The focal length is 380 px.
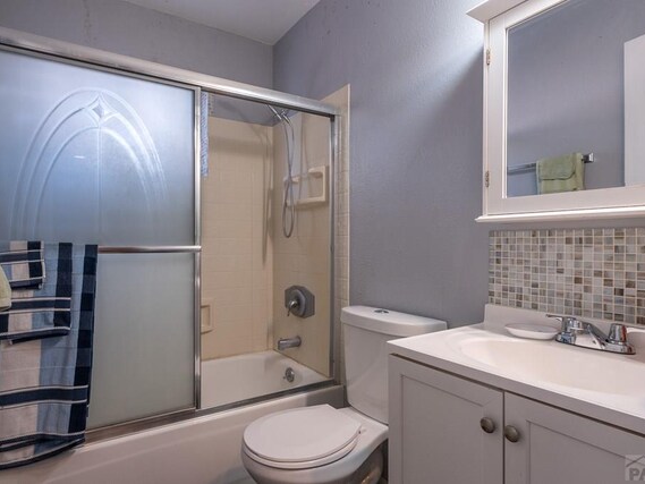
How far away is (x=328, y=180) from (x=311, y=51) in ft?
2.72

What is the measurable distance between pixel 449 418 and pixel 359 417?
0.72m

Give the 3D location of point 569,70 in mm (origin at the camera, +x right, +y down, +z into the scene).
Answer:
(705, -490, 1110)

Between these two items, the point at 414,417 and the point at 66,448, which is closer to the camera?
the point at 414,417

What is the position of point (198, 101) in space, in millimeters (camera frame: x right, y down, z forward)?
(-522, -592, 1567)

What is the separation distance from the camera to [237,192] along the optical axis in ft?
8.20

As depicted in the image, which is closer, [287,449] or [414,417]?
[414,417]

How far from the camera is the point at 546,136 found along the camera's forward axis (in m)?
1.14

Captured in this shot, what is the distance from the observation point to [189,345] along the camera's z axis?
157 cm

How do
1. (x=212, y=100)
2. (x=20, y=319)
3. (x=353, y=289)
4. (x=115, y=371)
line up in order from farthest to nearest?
1. (x=212, y=100)
2. (x=353, y=289)
3. (x=115, y=371)
4. (x=20, y=319)

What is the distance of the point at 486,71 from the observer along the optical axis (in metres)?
1.24

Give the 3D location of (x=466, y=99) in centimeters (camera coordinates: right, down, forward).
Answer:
(51, -51, 137)

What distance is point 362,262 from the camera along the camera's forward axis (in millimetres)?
1872

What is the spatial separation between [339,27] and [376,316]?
1.54m

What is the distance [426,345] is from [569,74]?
0.87 meters

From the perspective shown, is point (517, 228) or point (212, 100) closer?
point (517, 228)

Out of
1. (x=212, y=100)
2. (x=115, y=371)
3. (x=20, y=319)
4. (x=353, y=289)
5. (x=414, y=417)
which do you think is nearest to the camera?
(x=414, y=417)

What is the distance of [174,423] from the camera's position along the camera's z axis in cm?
150

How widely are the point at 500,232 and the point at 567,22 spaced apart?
63cm

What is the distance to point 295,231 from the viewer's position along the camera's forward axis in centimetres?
235

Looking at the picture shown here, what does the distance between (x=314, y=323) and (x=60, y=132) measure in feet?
4.93

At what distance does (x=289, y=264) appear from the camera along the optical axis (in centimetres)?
242

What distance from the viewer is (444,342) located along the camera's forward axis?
1.07 metres
